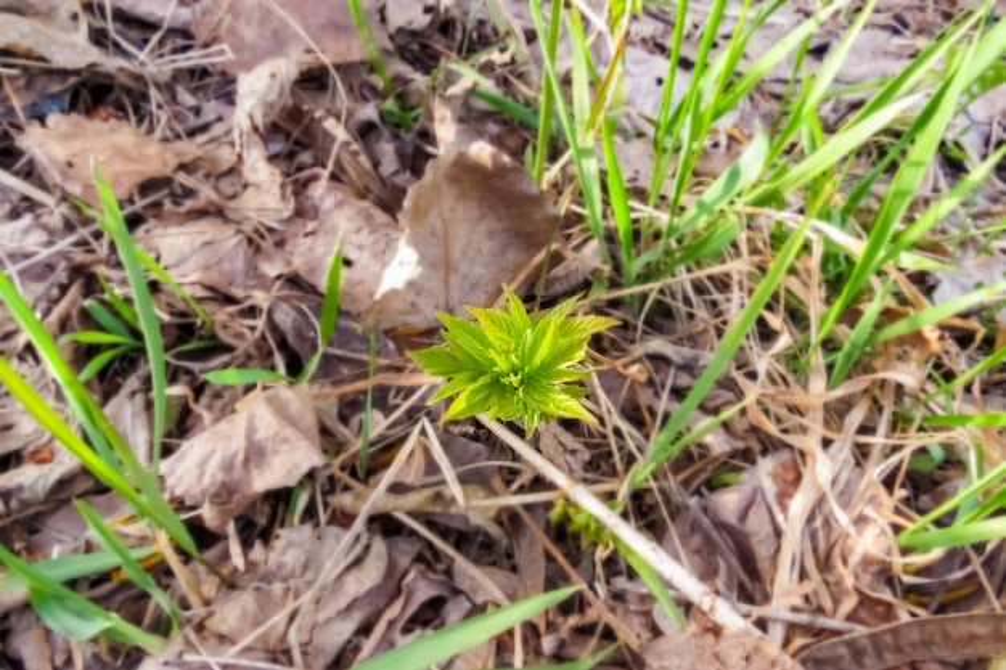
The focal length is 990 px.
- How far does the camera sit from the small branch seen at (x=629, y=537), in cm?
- Approximately 26.0 cm.
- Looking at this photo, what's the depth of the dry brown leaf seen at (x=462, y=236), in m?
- It's about 0.254 m away.
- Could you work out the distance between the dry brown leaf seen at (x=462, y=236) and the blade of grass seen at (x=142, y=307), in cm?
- They're about 8.2 cm apart.
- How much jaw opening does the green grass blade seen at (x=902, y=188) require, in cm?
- My estimate is 0.6 cm.
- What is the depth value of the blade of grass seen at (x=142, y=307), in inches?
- It's about 9.7 in away.
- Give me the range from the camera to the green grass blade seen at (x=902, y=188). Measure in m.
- 0.262 m.
